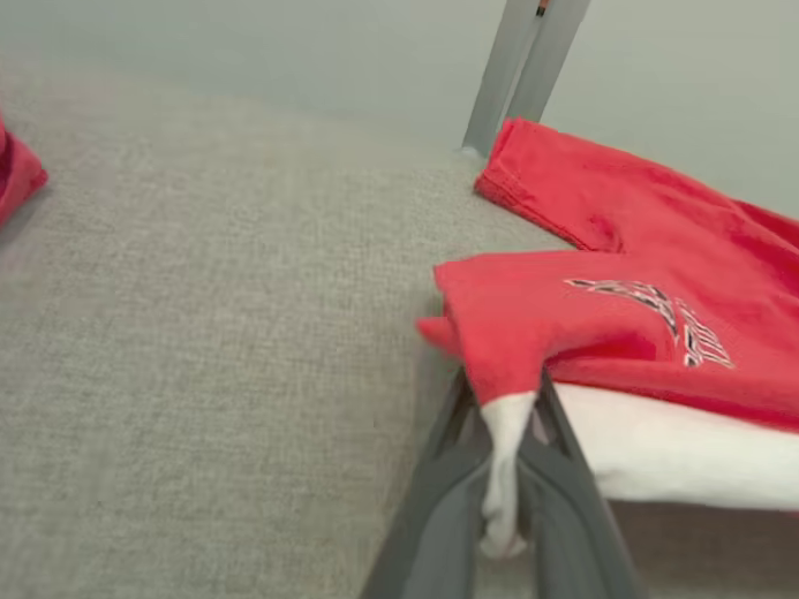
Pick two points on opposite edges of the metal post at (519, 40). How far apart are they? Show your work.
Physical span ~ 7.6 cm
Opposite edges: (495, 31), (563, 59)
Apparent span = sqrt((563 - 495)**2 + (59 - 31)**2) = 74 px
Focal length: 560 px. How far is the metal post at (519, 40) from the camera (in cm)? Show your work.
Depth = focal length * physical span / apparent span = 560 * 7.6 / 74 = 57.5 cm
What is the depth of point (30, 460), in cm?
12.8
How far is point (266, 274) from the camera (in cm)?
19.4
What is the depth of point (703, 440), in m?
0.113
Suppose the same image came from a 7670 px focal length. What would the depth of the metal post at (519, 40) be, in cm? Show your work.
Depth = focal length * physical span / apparent span = 7670 * 7.6 / 74 = 787.7 cm
